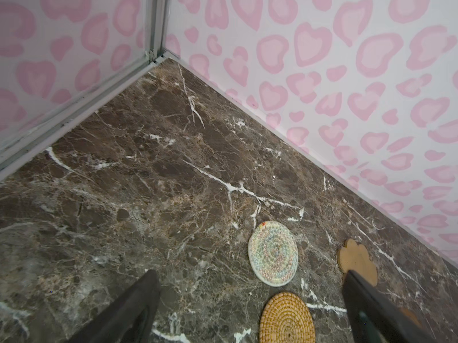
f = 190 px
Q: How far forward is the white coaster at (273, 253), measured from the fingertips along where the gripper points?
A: 187 mm
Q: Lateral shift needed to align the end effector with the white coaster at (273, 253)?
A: Right by 46 mm
